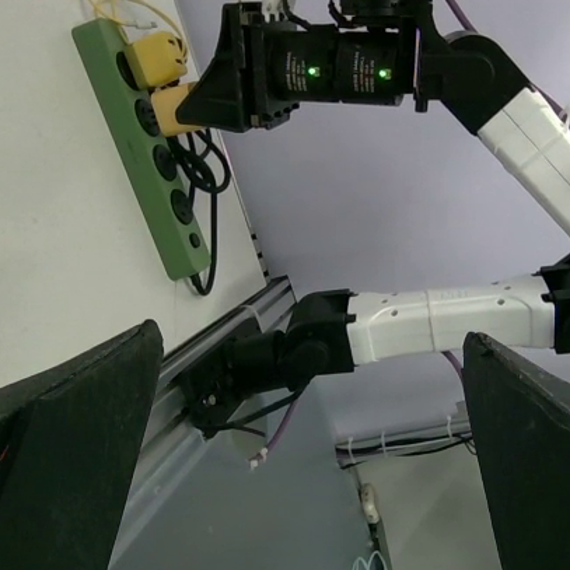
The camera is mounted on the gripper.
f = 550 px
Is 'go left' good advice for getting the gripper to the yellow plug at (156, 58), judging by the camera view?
Yes.
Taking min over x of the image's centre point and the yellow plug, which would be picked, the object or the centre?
The object.
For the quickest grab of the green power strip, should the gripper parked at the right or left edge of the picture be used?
Left.
